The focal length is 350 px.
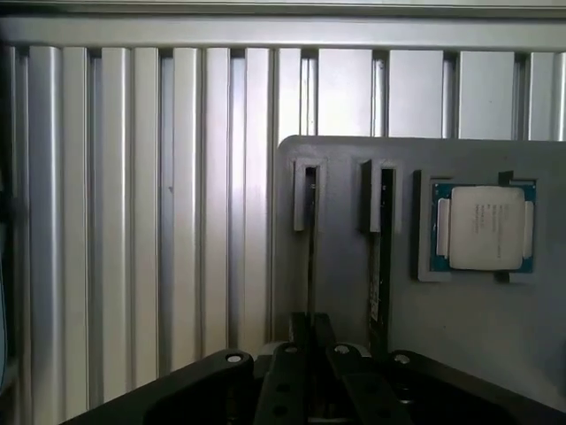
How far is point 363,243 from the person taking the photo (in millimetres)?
187

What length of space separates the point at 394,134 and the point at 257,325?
131mm

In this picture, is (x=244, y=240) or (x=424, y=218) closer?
(x=424, y=218)

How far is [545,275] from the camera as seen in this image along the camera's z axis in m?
0.187

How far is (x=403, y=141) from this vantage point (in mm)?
186

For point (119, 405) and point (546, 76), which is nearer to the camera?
point (119, 405)

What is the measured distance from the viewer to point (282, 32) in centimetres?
19.3

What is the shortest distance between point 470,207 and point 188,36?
0.176m

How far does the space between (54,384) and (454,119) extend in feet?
0.896

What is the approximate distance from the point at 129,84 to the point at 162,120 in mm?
27

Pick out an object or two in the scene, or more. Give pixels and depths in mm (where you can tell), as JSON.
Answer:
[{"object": "processor chip", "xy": [482, 227], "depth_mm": 173}, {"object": "ram", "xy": [311, 233]}, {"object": "grey holder plate", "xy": [346, 283], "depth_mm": 187}]

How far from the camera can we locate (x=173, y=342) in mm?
198

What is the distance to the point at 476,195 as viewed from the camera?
17.3 centimetres

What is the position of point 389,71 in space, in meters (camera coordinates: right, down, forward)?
(0.060, -0.081, 0.193)

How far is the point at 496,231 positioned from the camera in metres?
0.173

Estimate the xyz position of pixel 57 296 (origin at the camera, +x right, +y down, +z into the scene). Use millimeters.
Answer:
(-128, 45, 196)

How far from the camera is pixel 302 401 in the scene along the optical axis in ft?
0.263

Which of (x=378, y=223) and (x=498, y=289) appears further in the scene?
(x=498, y=289)
